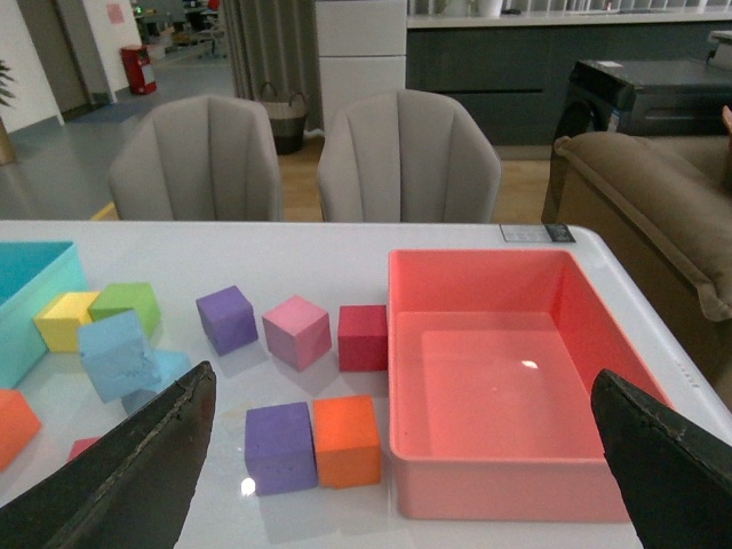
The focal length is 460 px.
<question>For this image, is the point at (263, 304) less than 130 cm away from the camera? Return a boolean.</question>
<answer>True</answer>
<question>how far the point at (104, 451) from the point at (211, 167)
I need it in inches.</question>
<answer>About 49 in apart.</answer>
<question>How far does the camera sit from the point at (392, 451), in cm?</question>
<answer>About 36 cm from the camera.</answer>
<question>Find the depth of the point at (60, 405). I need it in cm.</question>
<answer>54 cm or so.</answer>
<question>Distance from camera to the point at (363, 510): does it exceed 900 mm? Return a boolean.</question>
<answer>False</answer>
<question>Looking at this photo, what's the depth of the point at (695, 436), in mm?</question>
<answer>Depth: 77 mm.</answer>
